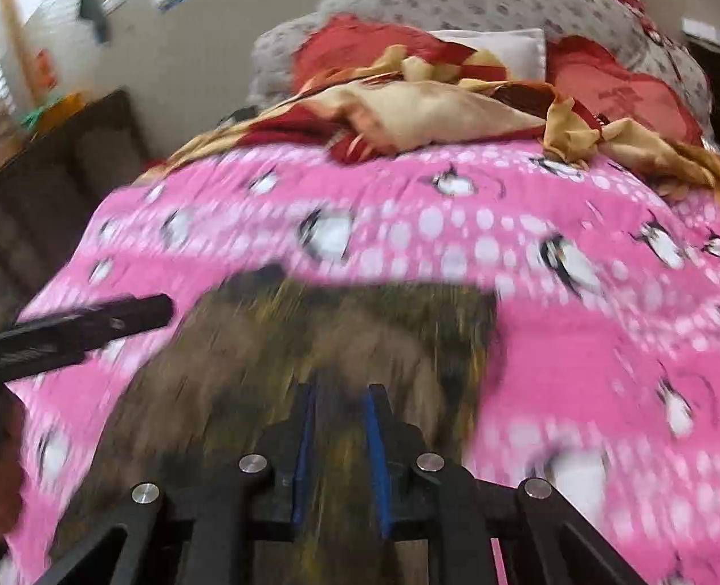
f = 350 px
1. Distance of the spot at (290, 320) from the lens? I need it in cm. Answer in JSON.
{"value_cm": 21.7}
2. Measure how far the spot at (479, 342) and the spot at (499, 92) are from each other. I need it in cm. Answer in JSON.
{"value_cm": 31.4}
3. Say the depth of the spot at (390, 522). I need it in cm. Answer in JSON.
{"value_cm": 6.2}
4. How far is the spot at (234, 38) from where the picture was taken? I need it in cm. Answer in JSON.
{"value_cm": 104.4}
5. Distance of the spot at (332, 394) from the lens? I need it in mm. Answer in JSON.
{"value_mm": 168}
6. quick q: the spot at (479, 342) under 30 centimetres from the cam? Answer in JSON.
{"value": true}
